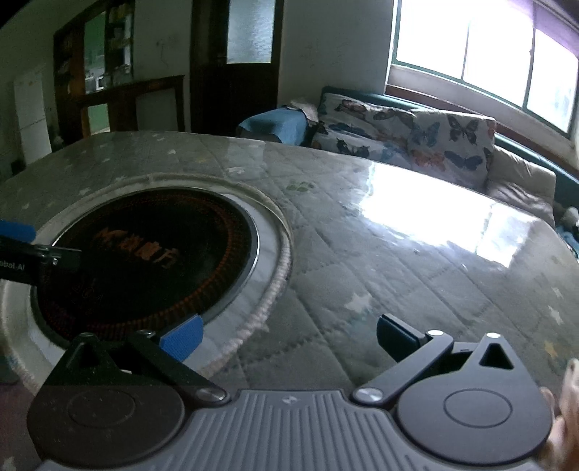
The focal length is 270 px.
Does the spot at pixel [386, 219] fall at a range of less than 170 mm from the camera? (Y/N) N
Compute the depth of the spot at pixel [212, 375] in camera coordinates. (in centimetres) 13.5 cm
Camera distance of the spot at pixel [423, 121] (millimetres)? 1312 mm
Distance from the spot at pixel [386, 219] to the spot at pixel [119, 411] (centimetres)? 28.9 cm
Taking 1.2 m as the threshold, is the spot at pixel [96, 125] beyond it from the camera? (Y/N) Y
